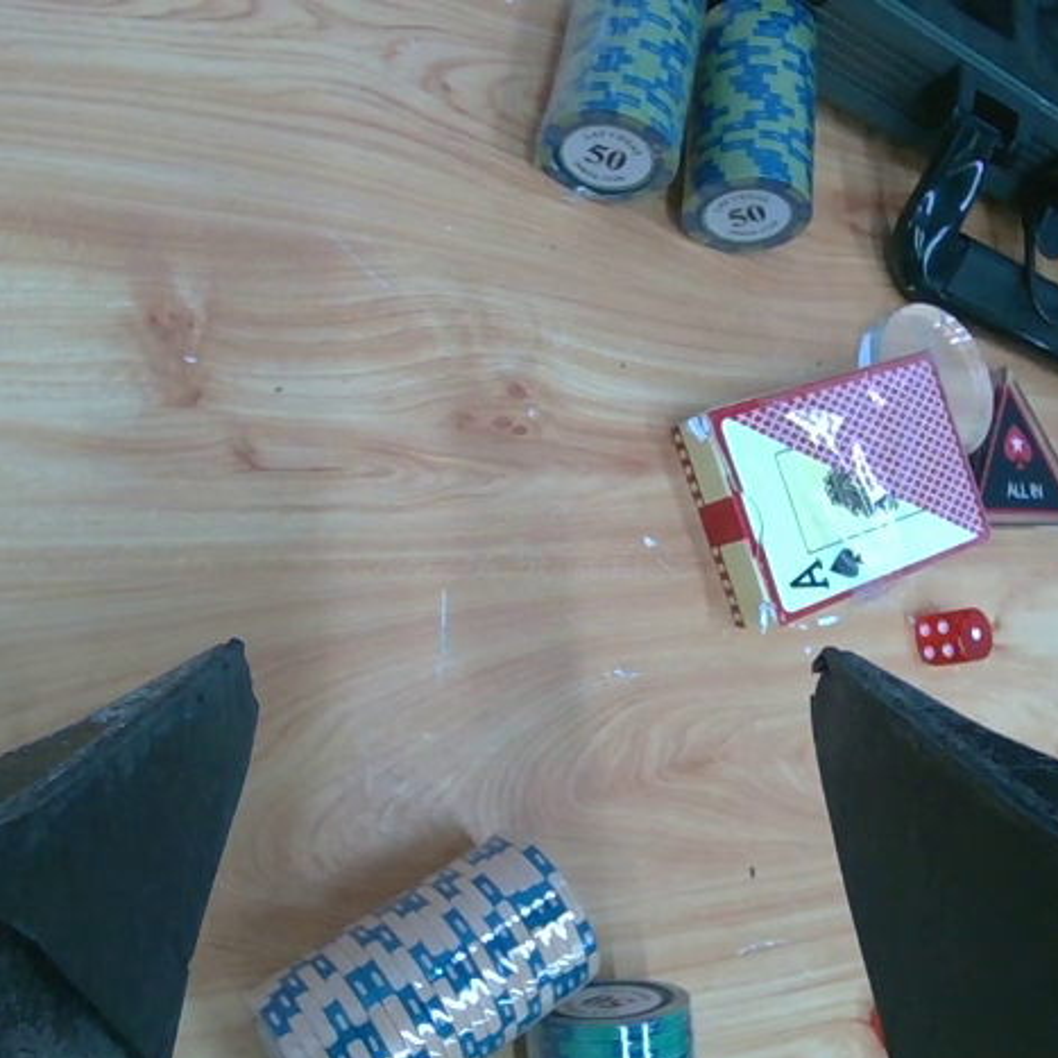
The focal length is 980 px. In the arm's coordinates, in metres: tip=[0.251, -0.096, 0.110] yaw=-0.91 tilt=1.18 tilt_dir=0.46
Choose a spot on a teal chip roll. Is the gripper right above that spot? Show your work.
Teal chip roll: at (626, 69)
Spot straight below the gripper: (349, 717)
Error right in the image ≈ 0.055 m
Error up in the image ≈ 0.175 m
Image right, in the arm's axes = (cos(yaw), sin(yaw)) = (cos(-0.91), sin(-0.91)) = (0.614, -0.790)
Image up, in the arm's axes = (-sin(yaw), cos(yaw)) = (0.790, 0.614)
Move = error right · image right + error up · image up = 0.055 · (0.614, -0.790) + 0.175 · (0.790, 0.614) = (0.172, 0.064) m
Goal = tip + move = (0.251, -0.096) + (0.172, 0.064) = (0.423, -0.032) m
Distance to move = √(0.172² + 0.064²) = 0.184 m
Lined up (within 0.02 m)? 0.184 ≥ 0.02, so no
